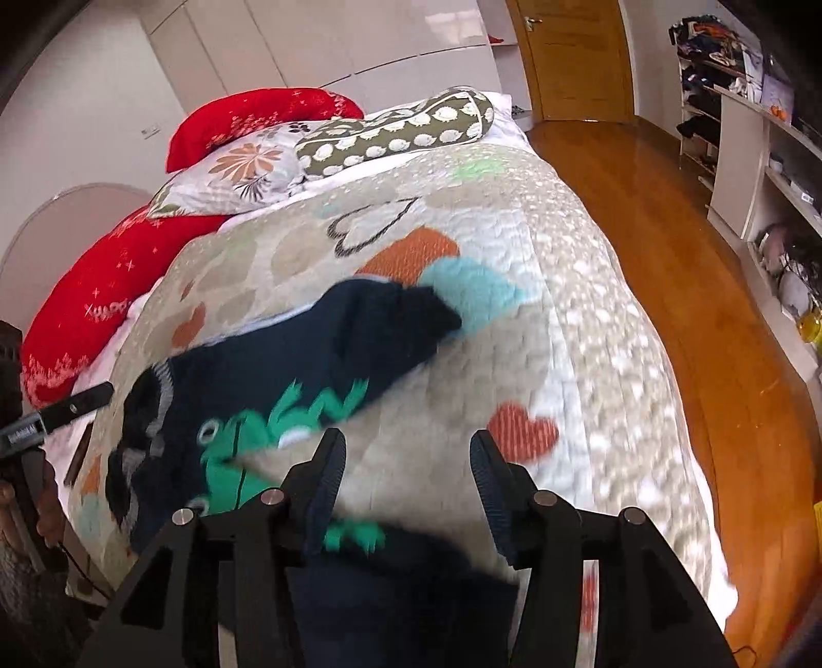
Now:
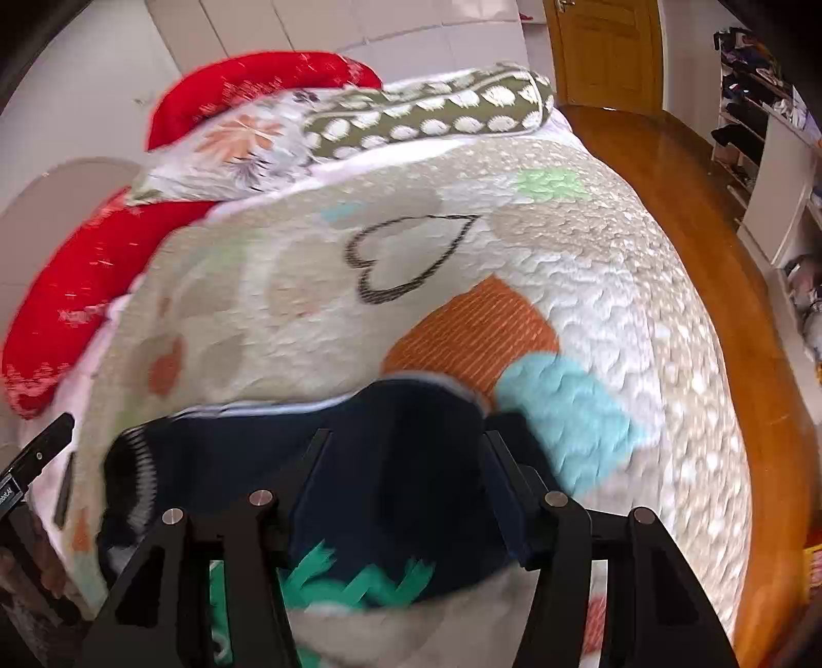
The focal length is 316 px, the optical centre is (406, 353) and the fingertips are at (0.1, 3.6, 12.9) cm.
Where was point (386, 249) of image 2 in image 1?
[355, 225]
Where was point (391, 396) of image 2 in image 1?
[345, 288]
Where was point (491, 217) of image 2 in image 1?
[428, 196]
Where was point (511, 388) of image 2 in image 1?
[427, 277]
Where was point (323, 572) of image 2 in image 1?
[294, 403]
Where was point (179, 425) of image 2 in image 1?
[199, 349]
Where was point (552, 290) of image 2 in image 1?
[458, 226]
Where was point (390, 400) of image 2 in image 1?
[344, 290]
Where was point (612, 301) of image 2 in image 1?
[502, 225]
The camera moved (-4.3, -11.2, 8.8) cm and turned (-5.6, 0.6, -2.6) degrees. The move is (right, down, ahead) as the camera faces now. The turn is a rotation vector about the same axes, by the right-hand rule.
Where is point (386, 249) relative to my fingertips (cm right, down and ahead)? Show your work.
Match in image 1: (355, 225)
Lens distortion: too large to triangulate
Depth ≈ 27.4 cm
Right of the camera ≈ -1.8 cm
Down from the camera ≈ -9.4 cm
From the fingertips = (right, down, depth) - fingertips = (-1.8, -9.4, 27.4) - (0.1, 3.6, 12.9) = (-1.9, -13.0, 14.5) cm
Is that point where the fingertips would close? no
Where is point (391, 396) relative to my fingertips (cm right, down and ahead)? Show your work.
Match in image 1: (345, 288)
Lens distortion: small
With the camera's turn undone = (345, 288) rotated by (5.6, -0.6, 2.6) degrees = (344, 252)
Disparity in y = 252 - 396 = -144 px
Pixels from centre = 252 - 353 = -101 px
Depth = (focal length * move down - pixels from centre * move ahead) / disparity = (316 * (-11.2) - (-101) * 8.8) / (-144) = (-3539.2 - (-888.8)) / (-144) = -2650.4 / (-144) = 18.4 cm
Right of the camera = (x - centre x) * depth / focal length = (391 - 406) * 18.4 / 316 = -0.9 cm
Down from the camera = (y - centre y) * depth / focal length = (396 - 353) * 18.4 / 316 = 2.5 cm
From the fingertips = (right, down, depth) - fingertips = (-0.9, 2.5, 18.4) - (0.1, 3.6, 12.9) = (-1.0, -1.1, 5.5) cm
Is that point where the fingertips would close? no
